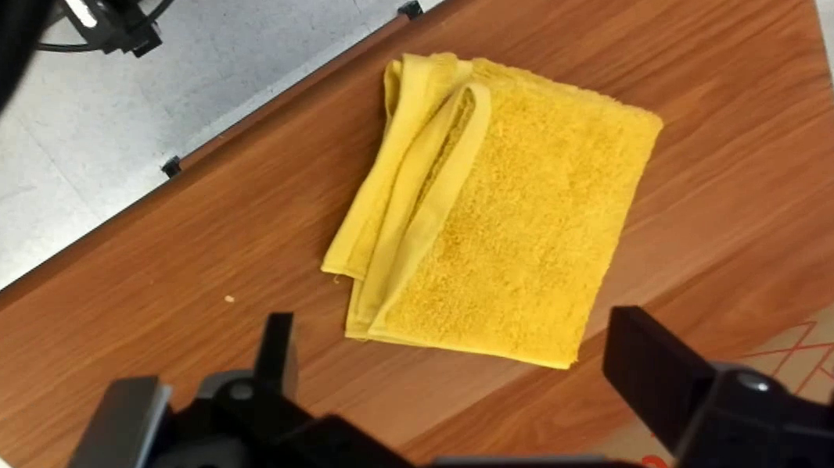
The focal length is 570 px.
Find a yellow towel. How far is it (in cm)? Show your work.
Position in the image: (519, 225)
Opposite edges: (441, 349), (532, 73)
Size in the image = √((532 - 441)² + (349 - 73)²) = 291 px
Real size ≈ 18.4 cm
Distance = focal length × real size / size in the image = 570 × 18.4 / 291 = 36.0 cm
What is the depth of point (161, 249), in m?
0.358
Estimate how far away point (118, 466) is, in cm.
9.2
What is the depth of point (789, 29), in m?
0.371
